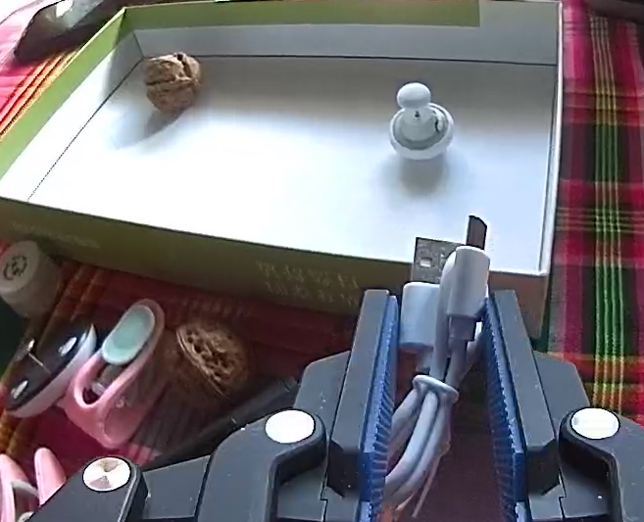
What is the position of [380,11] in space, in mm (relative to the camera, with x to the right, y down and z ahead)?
(25, -115, 261)

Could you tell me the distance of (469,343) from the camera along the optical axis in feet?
0.397

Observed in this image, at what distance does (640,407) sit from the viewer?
15.7 cm

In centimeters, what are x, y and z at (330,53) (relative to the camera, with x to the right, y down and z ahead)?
(0.3, -10.3, 28.9)

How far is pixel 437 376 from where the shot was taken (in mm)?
123

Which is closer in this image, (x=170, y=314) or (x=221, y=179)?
(x=170, y=314)

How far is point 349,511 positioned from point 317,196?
0.172 m

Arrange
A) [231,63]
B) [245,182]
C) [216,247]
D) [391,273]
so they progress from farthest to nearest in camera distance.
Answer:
[231,63]
[245,182]
[216,247]
[391,273]

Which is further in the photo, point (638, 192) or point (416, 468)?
point (638, 192)

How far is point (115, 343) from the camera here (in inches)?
7.41

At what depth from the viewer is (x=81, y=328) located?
20.0 centimetres

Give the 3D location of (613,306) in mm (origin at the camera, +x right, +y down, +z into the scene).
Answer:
(93, 17, 179)

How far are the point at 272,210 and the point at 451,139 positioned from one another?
7.8cm

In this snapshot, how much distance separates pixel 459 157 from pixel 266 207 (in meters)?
0.079

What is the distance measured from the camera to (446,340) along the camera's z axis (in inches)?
4.74

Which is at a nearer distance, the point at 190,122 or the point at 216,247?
the point at 216,247

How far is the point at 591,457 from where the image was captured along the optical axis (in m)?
0.074

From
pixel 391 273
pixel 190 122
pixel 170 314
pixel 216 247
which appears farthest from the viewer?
pixel 190 122

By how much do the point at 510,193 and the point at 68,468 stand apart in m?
0.188

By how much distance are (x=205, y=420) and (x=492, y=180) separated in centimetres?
13.5

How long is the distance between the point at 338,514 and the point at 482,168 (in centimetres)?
17.6

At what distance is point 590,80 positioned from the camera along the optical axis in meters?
0.246

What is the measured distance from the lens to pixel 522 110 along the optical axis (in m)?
0.239
